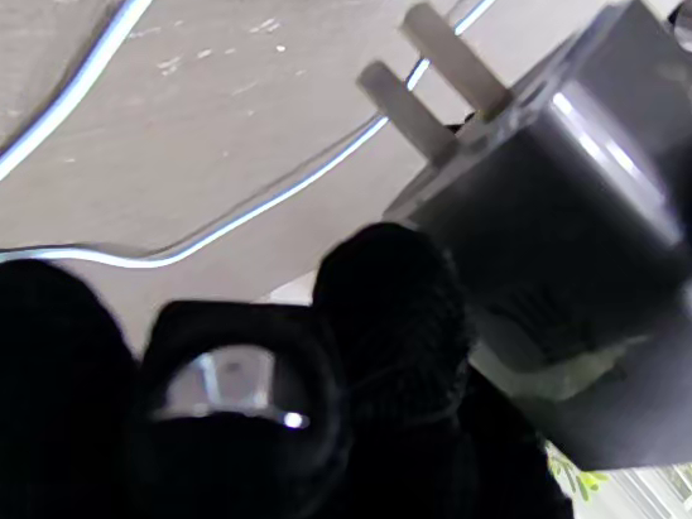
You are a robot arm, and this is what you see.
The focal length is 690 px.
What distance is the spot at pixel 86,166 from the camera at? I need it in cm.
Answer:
The depth is 21.5 centimeters.
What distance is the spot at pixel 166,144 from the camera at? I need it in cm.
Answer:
The depth is 23.9 centimeters.
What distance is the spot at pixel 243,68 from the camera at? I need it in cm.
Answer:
The depth is 22.6 centimeters.
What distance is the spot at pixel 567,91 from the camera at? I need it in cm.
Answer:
The depth is 8.0 centimeters.
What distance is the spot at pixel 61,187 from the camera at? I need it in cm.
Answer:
The depth is 21.7 centimeters.
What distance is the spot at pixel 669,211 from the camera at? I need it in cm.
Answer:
The depth is 7.9 centimeters.
